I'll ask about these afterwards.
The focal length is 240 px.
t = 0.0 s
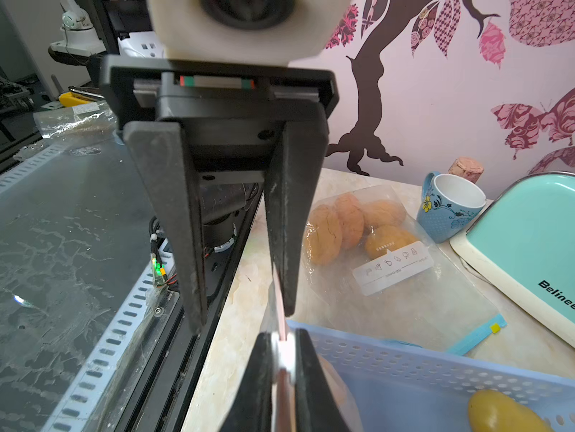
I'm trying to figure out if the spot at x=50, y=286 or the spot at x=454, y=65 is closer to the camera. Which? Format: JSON {"result": "spot at x=50, y=286"}
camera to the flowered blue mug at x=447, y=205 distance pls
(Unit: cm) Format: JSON {"result_cm": 39.1}
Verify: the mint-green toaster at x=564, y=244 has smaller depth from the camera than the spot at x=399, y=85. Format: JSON {"result": true}
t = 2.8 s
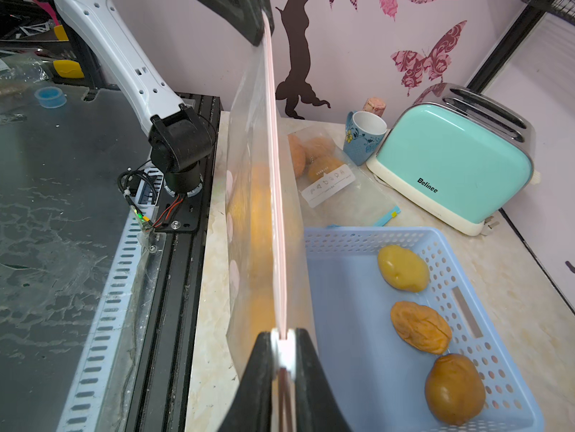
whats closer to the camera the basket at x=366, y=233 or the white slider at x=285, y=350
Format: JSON {"result": "white slider"}
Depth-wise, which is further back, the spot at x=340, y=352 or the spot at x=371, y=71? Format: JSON {"result": "spot at x=371, y=71"}
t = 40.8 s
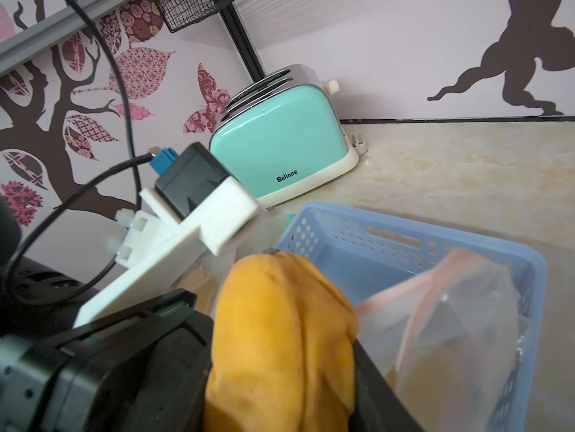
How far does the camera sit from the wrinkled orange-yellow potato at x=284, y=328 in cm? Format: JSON {"result_cm": 6.9}
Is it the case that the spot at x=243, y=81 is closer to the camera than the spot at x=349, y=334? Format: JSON {"result": false}
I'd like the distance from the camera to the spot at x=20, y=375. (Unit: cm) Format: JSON {"result_cm": 7.6}
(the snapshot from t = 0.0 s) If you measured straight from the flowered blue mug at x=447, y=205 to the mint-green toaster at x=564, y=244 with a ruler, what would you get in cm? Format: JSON {"result_cm": 13.4}
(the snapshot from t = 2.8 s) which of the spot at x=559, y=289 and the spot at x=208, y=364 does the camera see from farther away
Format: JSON {"result": "spot at x=559, y=289"}
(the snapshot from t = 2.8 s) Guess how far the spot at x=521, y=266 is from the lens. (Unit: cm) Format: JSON {"result_cm": 52.1}
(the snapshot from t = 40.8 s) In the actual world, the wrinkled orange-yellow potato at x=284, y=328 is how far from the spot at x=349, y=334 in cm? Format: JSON {"result_cm": 2.5}
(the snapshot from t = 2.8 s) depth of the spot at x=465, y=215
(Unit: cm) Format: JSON {"result_cm": 50.8}
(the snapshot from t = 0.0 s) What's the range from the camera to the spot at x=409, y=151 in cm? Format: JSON {"result_cm": 58.8}
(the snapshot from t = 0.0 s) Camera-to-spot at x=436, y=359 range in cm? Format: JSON {"result_cm": 25.4}
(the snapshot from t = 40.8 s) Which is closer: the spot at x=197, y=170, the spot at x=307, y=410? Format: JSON {"result": "spot at x=307, y=410"}
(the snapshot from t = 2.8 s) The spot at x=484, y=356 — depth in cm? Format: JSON {"result_cm": 34.5}
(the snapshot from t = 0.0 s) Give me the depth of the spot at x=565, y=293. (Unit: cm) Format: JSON {"result_cm": 33.5}
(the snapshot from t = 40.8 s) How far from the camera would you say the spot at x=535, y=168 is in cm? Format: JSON {"result_cm": 33.1}
